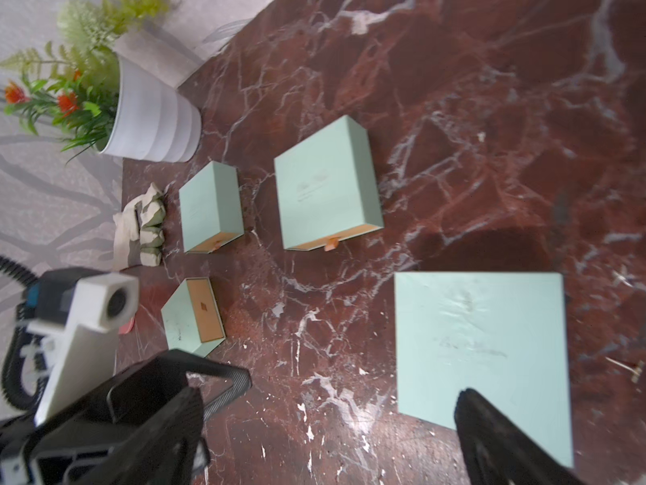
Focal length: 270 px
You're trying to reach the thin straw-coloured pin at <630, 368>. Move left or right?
right
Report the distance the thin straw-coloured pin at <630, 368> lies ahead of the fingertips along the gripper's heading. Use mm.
approx. 46 millimeters
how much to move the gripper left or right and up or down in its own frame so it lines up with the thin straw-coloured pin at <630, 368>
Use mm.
right 168 millimeters, then down 37 millimeters
